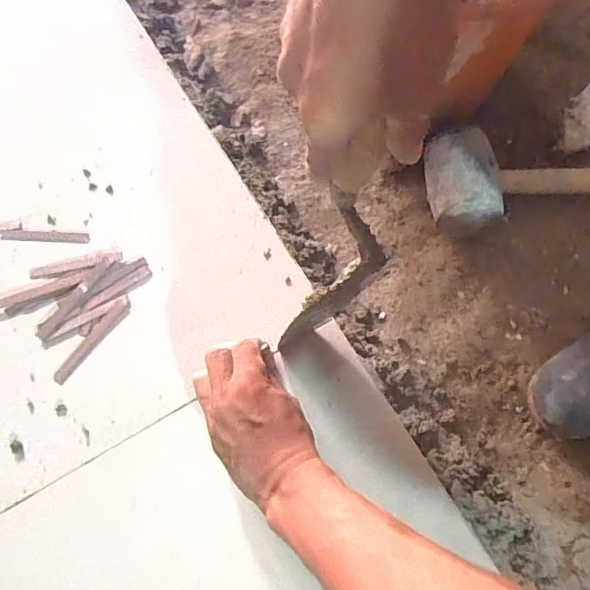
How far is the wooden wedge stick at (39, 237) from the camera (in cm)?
47.0
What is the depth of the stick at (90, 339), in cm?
43.9
